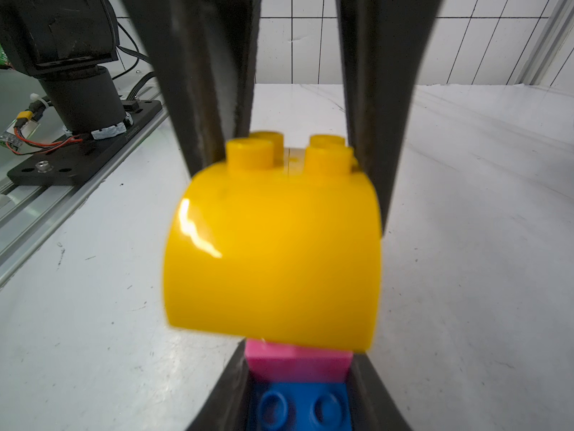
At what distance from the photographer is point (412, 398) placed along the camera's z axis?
0.109 m

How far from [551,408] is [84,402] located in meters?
0.211

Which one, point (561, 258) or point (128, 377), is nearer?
point (128, 377)

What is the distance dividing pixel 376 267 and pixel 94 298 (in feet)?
0.571

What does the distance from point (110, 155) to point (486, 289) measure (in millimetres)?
354

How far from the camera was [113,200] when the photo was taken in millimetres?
218

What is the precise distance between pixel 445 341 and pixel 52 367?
200 mm

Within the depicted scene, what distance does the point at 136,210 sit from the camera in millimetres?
208

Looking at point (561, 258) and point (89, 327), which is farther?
point (561, 258)

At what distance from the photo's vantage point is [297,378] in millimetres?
74

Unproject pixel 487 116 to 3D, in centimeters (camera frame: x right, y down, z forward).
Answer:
(30.8, -14.2, 35.7)

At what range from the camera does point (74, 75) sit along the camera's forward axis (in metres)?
0.247

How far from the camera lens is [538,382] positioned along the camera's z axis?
11.1cm

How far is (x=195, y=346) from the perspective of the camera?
0.421ft

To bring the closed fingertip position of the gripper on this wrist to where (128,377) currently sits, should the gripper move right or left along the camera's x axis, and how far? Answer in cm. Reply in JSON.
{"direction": "left", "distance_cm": 8.0}

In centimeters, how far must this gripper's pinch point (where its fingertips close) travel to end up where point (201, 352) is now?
6.0

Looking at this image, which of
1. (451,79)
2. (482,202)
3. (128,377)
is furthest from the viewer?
(451,79)

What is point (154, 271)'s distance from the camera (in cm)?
16.3

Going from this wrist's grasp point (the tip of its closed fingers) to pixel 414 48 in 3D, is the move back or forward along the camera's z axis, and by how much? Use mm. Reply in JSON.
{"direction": "back", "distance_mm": 55}

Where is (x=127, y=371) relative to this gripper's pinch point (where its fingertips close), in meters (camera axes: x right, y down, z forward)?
(-0.082, 0.020, 0.026)

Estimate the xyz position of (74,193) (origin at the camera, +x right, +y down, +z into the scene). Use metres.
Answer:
(-0.190, -0.018, 0.225)

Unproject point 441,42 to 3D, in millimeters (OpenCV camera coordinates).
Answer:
(327, -340, 495)

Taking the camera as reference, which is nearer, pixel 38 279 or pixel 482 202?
pixel 38 279

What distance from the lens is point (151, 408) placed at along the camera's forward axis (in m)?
0.110

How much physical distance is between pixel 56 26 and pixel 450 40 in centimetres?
63.9

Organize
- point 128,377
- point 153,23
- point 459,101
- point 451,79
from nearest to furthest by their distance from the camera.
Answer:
point 153,23 < point 128,377 < point 459,101 < point 451,79

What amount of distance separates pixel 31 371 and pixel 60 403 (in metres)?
0.026
